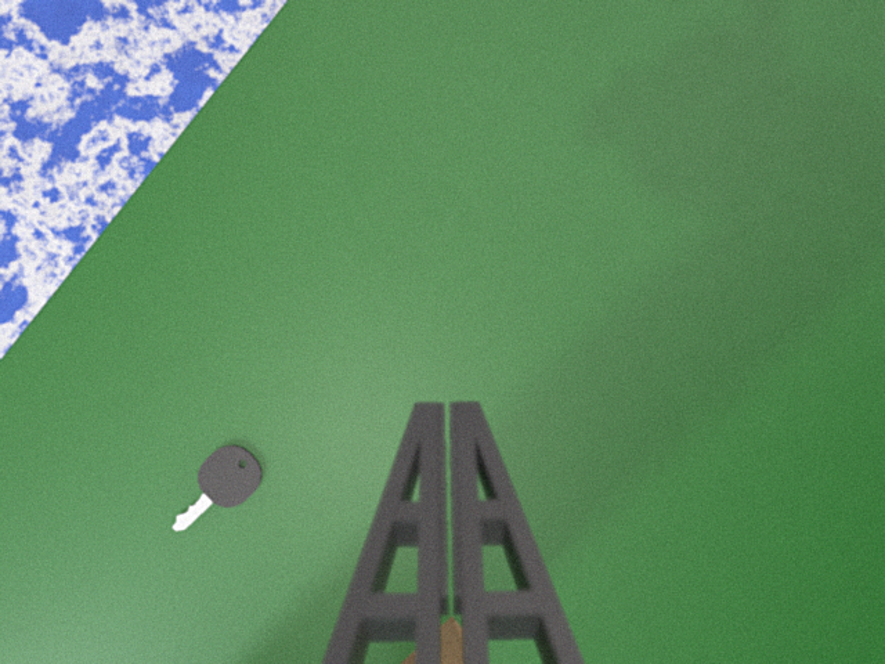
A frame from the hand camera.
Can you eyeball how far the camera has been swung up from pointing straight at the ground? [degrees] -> 11
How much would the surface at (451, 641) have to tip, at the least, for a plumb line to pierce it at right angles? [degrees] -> 90
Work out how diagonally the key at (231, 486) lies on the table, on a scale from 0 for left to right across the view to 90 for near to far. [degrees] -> 44
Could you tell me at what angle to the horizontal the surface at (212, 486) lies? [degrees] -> 0
